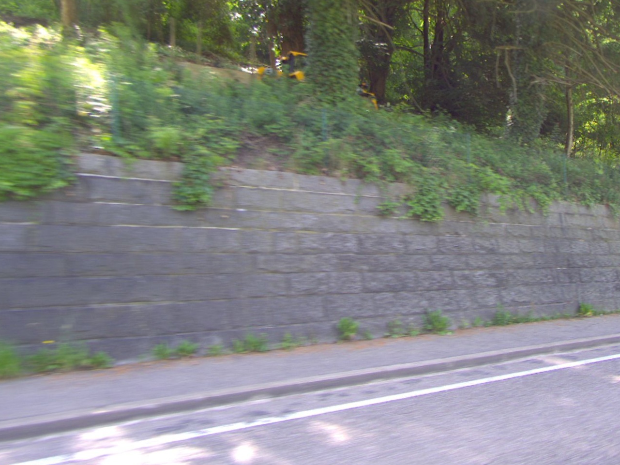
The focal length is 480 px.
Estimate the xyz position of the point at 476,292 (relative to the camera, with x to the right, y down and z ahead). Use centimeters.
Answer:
(299, 104, 832)

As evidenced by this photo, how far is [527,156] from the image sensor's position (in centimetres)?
1180

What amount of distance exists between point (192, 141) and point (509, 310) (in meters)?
6.12

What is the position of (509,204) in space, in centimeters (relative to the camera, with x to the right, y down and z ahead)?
(394, -53, 908)

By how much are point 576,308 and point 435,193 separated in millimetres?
4106

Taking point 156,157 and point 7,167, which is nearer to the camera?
point 7,167

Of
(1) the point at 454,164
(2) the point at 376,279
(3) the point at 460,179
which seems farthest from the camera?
(1) the point at 454,164

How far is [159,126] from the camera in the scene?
689 cm

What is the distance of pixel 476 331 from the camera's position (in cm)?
739

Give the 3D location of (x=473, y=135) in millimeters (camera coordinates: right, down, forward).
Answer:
(3902, -2232, 11101)

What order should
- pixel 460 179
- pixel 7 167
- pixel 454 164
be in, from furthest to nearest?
pixel 454 164, pixel 460 179, pixel 7 167

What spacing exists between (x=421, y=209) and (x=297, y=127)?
2574 mm

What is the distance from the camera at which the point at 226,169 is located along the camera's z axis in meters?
6.68

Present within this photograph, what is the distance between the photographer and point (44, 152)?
19.0 ft

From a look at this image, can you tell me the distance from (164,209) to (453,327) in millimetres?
4716

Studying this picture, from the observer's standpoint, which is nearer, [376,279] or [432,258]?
[376,279]

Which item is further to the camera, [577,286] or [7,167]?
[577,286]

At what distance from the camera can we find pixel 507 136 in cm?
1290

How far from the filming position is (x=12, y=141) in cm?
559

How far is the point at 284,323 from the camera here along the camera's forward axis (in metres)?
6.60

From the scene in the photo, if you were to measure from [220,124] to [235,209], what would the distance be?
1720mm

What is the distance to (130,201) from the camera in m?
6.13

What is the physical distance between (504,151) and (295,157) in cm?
708
